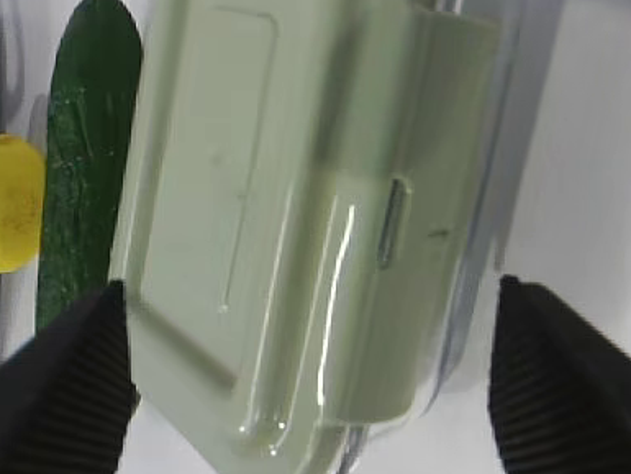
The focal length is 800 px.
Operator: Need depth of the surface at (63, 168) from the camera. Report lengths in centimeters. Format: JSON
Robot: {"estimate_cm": 30.7}
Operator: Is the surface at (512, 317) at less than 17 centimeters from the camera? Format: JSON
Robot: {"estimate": true}
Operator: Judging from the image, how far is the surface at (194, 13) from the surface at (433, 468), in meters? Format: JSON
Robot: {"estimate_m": 0.130}
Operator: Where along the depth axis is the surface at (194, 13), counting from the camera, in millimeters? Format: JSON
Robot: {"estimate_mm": 194}
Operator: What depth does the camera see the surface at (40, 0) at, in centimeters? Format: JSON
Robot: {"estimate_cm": 42.6}
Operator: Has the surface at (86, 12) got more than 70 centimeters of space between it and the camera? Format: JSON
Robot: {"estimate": false}
